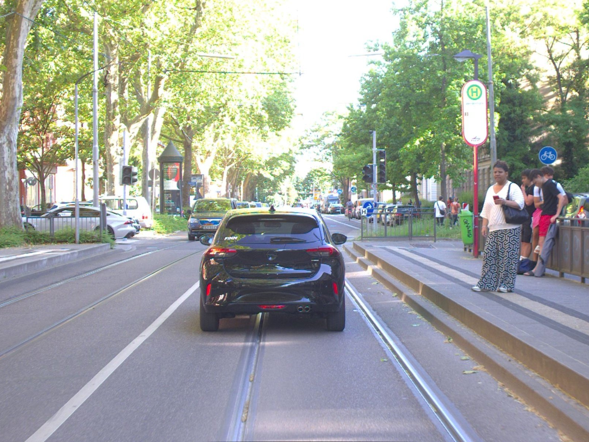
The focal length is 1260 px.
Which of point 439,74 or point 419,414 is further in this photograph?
point 439,74

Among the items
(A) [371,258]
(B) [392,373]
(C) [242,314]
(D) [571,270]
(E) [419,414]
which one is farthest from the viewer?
(A) [371,258]

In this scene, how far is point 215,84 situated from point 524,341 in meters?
48.2

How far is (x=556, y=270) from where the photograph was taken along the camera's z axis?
20.2 m

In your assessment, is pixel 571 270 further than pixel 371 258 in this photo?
No

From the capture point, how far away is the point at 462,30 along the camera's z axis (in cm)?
6410

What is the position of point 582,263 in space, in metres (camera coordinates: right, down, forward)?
(4.42, 0.64, 19.34)

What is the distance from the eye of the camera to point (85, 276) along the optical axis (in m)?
26.1

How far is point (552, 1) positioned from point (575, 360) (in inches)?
2539

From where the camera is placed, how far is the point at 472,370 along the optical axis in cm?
1125

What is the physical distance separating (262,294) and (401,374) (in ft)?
9.11

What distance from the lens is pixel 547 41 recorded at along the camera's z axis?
7983 cm

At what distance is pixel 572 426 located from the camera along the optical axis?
314 inches

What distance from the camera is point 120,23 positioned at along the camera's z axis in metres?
58.5

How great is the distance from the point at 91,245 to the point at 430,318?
20.6m

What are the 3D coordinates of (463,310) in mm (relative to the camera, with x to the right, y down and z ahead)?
(1980, 1041, 14766)

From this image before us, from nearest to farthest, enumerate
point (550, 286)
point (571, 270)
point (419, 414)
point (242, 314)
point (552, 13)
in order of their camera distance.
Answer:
point (419, 414) → point (242, 314) → point (550, 286) → point (571, 270) → point (552, 13)

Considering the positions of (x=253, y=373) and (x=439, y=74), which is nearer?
(x=253, y=373)

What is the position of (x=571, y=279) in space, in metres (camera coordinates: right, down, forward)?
(4.38, 0.92, 19.90)

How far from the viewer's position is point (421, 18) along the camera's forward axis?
202 ft

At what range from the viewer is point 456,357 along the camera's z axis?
1221cm

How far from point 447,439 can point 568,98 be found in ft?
231

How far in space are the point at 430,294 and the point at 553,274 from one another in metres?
2.75
